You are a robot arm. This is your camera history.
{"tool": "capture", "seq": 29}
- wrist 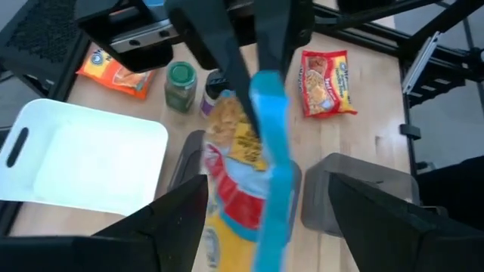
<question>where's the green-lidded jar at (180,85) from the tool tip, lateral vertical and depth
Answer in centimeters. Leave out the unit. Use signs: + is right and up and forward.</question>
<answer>(-11, 0, 27)</answer>
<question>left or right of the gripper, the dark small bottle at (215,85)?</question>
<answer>left</answer>
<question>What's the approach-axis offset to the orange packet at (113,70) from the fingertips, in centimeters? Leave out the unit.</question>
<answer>34</answer>
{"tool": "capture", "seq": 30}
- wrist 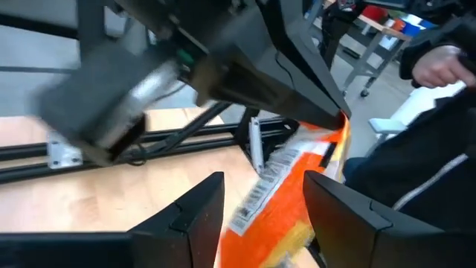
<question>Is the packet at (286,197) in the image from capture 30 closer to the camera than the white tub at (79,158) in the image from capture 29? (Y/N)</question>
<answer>Y</answer>
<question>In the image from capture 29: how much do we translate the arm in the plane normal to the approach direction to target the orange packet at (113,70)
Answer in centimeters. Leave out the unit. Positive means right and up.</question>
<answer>(-24, 2)</answer>
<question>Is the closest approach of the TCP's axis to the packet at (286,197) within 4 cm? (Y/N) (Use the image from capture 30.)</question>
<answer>Y</answer>
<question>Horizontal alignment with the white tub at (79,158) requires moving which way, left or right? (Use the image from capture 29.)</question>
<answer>left</answer>
